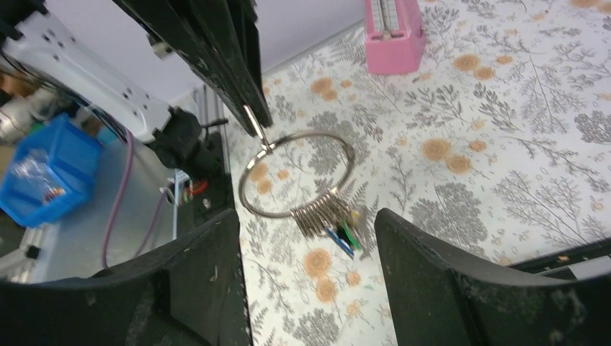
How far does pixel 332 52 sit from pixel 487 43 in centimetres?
29.9

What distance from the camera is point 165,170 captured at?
2.242ft

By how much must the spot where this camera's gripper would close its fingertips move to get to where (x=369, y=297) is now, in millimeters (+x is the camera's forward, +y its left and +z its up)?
(234, -76, -131)

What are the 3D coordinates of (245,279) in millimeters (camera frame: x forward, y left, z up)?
(463, 94, -153)

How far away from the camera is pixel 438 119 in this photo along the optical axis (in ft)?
1.580

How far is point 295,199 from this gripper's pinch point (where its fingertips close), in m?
0.358

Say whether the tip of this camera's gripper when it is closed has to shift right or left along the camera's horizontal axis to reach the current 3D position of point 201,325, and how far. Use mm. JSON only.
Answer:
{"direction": "left", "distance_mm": 33}

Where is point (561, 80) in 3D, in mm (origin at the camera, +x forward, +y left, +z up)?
(437, -359, 136)

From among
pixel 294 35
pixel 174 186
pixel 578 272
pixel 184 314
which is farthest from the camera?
pixel 294 35

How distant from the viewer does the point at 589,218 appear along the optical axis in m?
0.338

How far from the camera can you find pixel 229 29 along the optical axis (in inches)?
6.71

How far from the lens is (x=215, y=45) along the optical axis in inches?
6.82

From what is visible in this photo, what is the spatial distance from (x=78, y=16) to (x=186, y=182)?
0.412 m

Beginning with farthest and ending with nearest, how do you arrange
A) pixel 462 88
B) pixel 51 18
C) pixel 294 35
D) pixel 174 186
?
pixel 294 35 > pixel 174 186 > pixel 462 88 > pixel 51 18

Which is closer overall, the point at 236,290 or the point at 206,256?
the point at 206,256

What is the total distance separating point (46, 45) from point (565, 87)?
0.682 meters

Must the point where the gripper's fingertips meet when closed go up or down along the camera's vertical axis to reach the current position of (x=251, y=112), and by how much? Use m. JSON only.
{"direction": "up", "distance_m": 0.058}

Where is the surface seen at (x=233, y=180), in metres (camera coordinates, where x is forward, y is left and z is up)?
(0.585, 0.140, -0.008)

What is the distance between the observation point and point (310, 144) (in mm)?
558

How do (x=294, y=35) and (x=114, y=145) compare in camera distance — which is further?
(x=114, y=145)

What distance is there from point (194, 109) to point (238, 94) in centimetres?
63.9

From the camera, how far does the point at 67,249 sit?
0.670 m

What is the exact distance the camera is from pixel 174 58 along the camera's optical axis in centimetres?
75.2

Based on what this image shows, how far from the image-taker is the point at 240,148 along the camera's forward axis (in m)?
0.627

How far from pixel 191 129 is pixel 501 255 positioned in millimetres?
486

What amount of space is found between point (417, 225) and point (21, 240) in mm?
936

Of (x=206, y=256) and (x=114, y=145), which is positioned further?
(x=114, y=145)
